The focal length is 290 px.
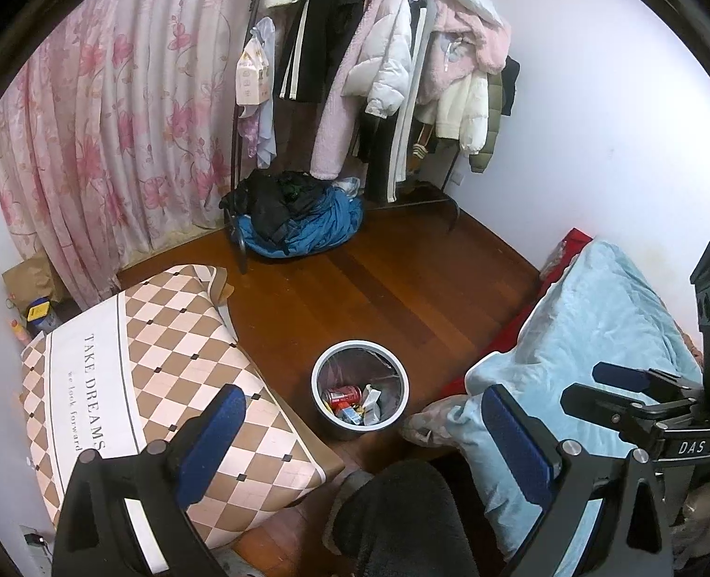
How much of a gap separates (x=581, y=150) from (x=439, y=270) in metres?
1.154

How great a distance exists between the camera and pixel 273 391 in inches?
20.08

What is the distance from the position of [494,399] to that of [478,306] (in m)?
1.396

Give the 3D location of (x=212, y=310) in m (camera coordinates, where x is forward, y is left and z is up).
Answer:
(0.556, 0.302, -0.043)

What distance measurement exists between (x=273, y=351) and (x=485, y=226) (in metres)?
1.643

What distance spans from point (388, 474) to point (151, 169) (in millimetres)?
1379

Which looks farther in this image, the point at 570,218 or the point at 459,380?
the point at 570,218

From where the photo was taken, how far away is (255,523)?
12.18 inches

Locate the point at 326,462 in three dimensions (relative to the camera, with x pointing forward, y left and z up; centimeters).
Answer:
(40.9, 4.9, -28.5)

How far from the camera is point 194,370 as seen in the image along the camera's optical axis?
453 mm

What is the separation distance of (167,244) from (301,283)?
2.509 ft

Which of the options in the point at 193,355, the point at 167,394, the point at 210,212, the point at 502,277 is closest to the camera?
the point at 167,394

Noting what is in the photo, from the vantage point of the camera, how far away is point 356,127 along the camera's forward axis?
1088 millimetres

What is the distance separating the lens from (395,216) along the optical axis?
177.4 cm

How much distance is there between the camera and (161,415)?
37.9 cm

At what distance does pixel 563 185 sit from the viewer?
1293 millimetres

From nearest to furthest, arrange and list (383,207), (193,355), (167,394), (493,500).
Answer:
1. (493,500)
2. (167,394)
3. (193,355)
4. (383,207)

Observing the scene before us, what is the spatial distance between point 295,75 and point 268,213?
0.570m

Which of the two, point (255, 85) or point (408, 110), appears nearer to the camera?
point (255, 85)

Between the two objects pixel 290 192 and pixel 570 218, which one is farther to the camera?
pixel 570 218

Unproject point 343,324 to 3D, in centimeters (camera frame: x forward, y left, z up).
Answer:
(114.4, 4.6, -14.3)

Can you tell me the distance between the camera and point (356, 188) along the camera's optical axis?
1.341 meters

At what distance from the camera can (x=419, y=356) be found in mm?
1107
